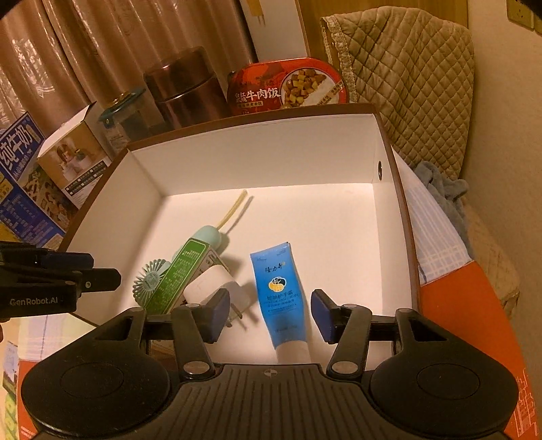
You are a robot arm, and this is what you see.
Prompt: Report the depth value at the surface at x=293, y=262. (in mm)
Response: 275 mm.

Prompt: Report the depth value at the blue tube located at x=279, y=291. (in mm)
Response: 250 mm.

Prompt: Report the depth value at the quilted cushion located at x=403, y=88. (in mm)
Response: 426 mm.

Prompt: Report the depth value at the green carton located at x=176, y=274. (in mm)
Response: 234 mm.

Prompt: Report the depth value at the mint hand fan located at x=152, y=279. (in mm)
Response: 251 mm.

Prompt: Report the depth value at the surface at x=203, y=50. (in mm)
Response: 313 mm.

